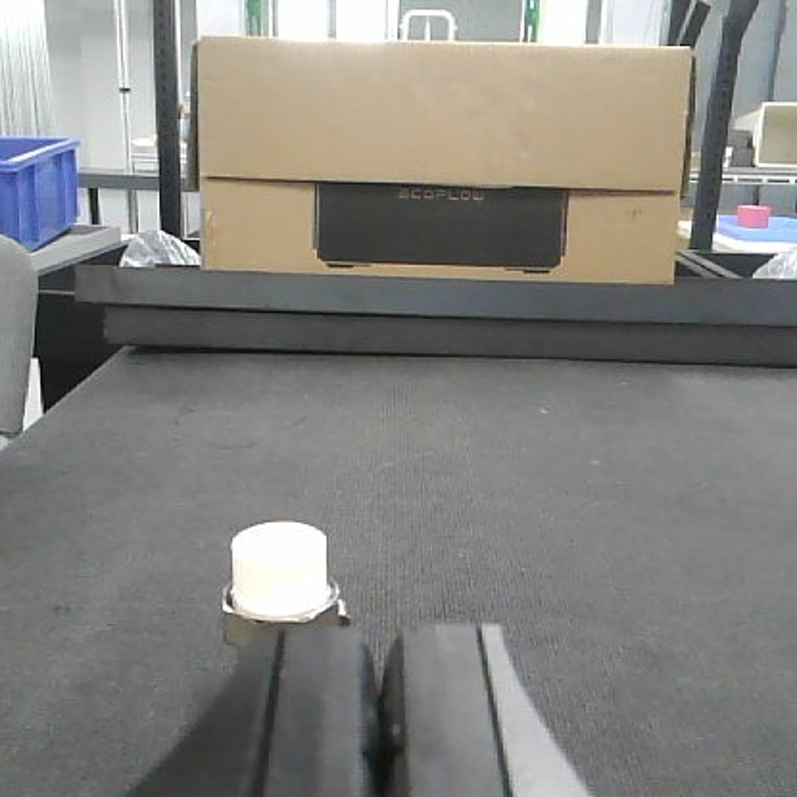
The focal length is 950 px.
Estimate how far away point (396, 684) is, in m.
0.094
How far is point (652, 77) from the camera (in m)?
0.849
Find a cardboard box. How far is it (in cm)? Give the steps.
Pixel: (442, 116)
Edge pixels: (201, 152), (683, 166)
Size in the image = sqrt((683 - 201)^2 + (166 - 152)^2) = 482 px
Physical size ≈ 44.3 cm
Distance from the camera = focal length * physical size / size in the image = 950 * 44.3 / 482 = 87.3 cm
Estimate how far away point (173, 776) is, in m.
0.082
